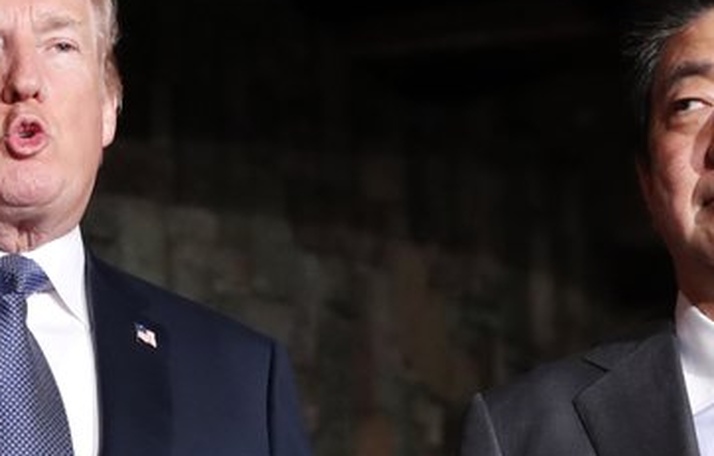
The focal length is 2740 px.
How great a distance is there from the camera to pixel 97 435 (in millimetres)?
2444

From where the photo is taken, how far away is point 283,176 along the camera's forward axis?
611 cm

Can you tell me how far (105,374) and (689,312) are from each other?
526mm

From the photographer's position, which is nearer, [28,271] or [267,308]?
[28,271]

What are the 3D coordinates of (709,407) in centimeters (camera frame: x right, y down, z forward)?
(31, 16, 239)

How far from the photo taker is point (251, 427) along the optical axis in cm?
255

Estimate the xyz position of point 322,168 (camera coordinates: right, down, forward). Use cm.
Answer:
(-8, -13, 625)

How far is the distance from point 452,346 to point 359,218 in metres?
0.43

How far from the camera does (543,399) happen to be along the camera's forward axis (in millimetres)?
2430

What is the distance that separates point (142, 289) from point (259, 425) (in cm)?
18

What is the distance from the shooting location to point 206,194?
5876mm

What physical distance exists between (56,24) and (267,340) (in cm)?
37

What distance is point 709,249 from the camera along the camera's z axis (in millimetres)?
2351

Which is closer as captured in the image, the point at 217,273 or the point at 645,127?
the point at 645,127

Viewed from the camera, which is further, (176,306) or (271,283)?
(271,283)

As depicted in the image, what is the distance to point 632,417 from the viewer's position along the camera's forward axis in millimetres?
2383

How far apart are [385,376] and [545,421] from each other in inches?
153

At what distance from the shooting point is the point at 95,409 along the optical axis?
246cm

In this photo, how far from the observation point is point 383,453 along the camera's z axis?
245 inches

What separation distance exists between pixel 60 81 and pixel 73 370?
0.26m

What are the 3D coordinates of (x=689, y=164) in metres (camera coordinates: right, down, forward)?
(0.29, -0.05, 2.37)
